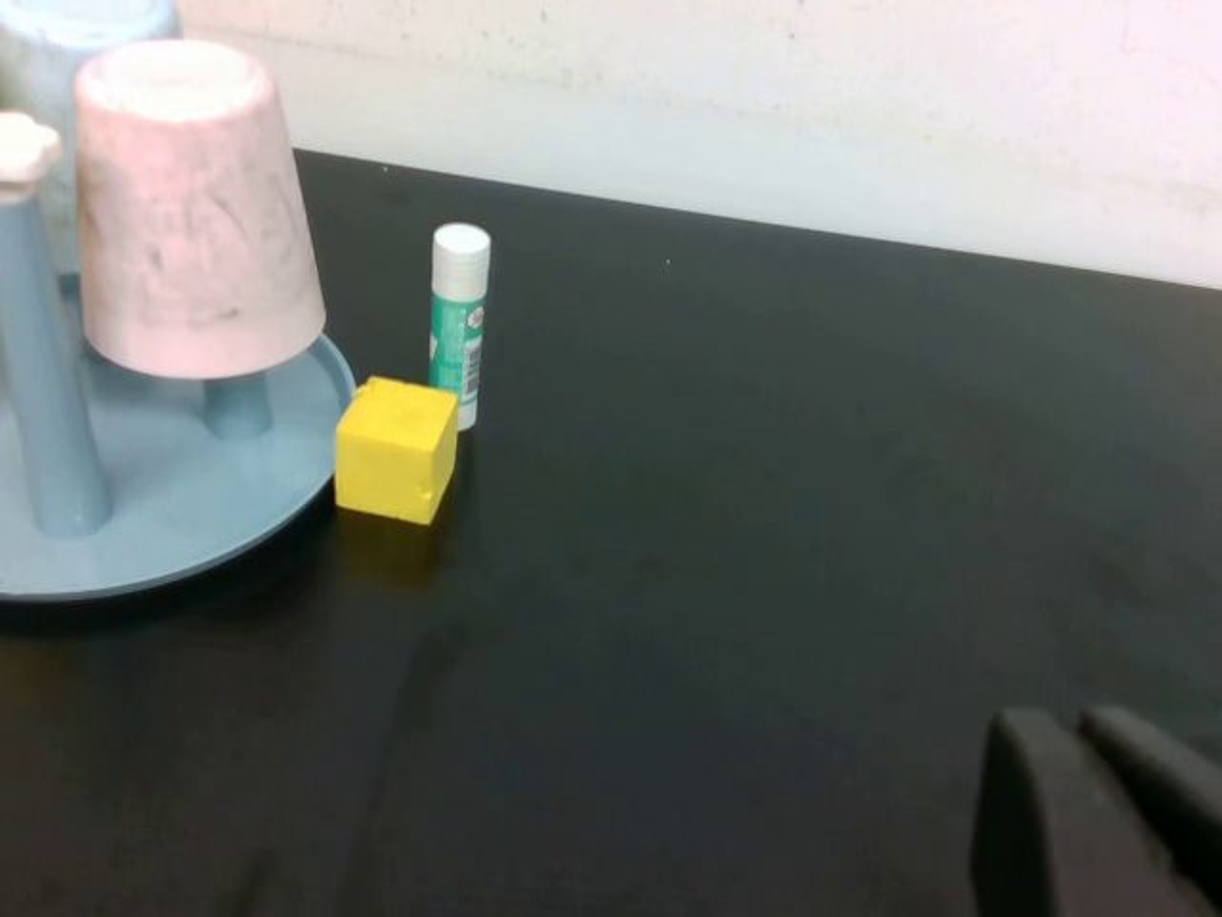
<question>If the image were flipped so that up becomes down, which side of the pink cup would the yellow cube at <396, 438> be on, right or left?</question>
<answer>right</answer>
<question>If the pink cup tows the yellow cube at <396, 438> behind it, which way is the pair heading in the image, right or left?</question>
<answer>left</answer>
